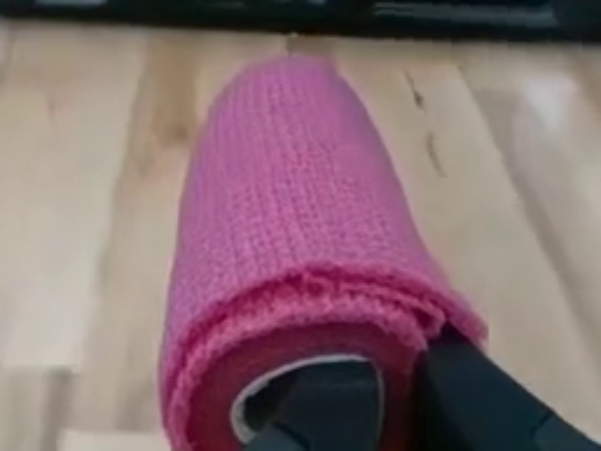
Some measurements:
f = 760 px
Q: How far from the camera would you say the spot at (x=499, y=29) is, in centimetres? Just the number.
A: 57.7
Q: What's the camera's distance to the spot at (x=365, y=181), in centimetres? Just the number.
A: 11.4
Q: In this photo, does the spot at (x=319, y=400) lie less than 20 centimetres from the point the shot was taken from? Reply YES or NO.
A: YES.
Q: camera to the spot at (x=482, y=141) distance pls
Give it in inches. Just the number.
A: 18.5
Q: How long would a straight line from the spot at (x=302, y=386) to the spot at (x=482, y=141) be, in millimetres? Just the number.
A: 411
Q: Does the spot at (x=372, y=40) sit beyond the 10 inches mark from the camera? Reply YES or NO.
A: YES.
